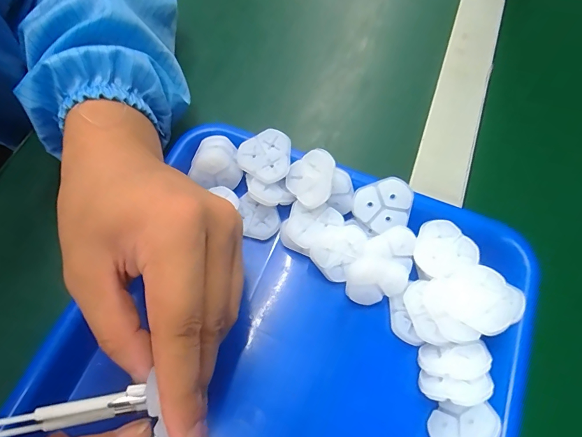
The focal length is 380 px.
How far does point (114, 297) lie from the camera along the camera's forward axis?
6.37 inches

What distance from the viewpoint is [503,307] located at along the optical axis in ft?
0.729

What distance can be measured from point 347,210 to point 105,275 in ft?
0.534

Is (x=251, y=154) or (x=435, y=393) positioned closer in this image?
(x=435, y=393)

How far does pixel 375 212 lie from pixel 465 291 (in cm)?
7.1

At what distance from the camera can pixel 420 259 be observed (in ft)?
0.814

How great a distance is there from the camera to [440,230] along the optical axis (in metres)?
0.248

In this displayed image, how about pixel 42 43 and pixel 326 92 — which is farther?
pixel 326 92

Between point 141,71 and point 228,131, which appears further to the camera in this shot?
point 228,131

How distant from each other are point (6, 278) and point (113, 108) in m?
0.161

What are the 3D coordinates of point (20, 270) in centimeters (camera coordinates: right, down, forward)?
(-20.5, 4.0, 26.7)

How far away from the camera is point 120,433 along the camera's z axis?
0.487 ft

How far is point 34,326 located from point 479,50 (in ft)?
1.427

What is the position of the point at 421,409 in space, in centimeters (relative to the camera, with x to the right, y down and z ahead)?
(7.8, 11.5, 23.8)

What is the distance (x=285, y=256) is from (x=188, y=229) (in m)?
0.117

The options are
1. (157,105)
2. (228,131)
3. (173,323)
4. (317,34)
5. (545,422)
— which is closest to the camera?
(173,323)

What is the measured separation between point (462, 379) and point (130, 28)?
28.8 centimetres

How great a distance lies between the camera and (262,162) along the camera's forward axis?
259 millimetres

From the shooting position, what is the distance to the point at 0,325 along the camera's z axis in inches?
9.82

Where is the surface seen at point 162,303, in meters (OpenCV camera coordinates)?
(-0.051, 0.034, 0.145)

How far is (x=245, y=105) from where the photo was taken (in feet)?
1.090

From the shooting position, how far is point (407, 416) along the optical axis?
0.240m

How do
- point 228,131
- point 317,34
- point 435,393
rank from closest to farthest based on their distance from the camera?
point 435,393
point 228,131
point 317,34
